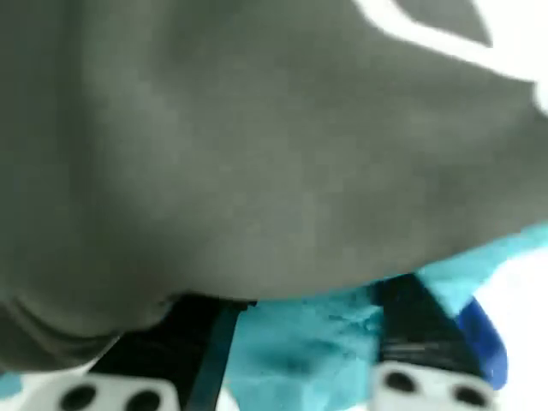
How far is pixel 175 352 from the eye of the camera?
8.6cm

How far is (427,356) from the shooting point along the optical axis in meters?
0.08

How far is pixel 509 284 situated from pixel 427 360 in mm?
83

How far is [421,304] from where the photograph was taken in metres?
0.10

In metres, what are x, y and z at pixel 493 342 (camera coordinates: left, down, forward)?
(-0.081, 0.050, 0.142)

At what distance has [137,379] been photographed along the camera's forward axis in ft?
0.24

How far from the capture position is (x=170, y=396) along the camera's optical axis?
0.07m

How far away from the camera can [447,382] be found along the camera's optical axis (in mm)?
73

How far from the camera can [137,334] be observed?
0.299 feet

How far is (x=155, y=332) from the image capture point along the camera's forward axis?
0.09m

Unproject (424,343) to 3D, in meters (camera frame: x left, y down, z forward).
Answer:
(-0.033, 0.031, 0.086)

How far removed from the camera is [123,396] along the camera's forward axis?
70 millimetres

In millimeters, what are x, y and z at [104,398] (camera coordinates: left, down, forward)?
(30, 35, 70)
